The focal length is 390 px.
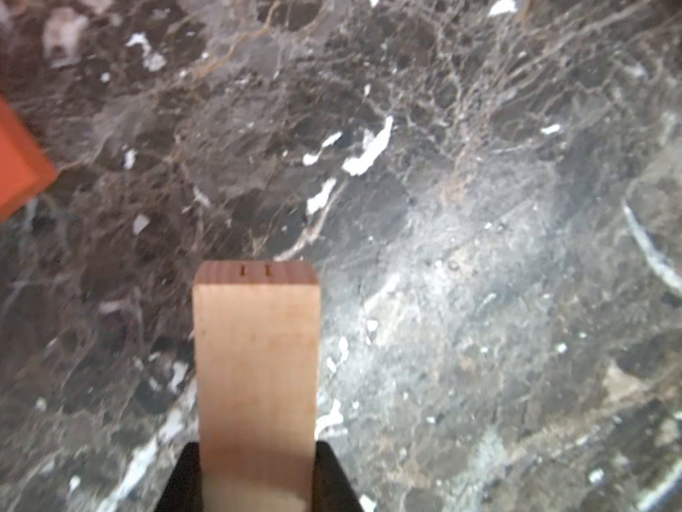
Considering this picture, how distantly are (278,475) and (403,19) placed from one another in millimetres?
126

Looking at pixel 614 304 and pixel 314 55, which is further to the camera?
pixel 614 304

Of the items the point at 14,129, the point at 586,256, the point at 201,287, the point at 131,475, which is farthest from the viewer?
the point at 586,256

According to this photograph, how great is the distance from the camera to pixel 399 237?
141mm

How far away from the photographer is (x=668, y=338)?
172 mm

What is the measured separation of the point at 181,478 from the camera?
7.6 centimetres

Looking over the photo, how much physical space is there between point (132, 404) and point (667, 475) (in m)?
0.21

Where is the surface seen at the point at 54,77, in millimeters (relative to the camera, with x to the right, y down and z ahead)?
(-89, -52, 104)

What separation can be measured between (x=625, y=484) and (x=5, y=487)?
9.29 inches

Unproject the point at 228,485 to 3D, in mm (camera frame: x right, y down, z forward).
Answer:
(-25, 46, 81)

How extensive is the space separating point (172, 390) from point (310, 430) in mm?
73

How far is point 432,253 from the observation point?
0.14 m

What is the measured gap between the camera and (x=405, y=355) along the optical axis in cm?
14.9

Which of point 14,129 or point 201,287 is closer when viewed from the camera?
point 201,287

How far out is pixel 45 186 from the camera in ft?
0.35

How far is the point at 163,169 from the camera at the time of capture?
117 mm

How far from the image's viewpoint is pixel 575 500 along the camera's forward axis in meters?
0.18

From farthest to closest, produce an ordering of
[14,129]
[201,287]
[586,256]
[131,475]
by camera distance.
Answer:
1. [586,256]
2. [131,475]
3. [14,129]
4. [201,287]

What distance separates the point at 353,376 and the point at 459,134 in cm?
8.6

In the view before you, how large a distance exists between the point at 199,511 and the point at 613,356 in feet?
0.51

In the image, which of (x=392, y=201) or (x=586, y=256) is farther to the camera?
(x=586, y=256)

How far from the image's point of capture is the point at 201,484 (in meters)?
0.08

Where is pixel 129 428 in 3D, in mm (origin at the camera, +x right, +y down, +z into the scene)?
(-76, 59, 130)
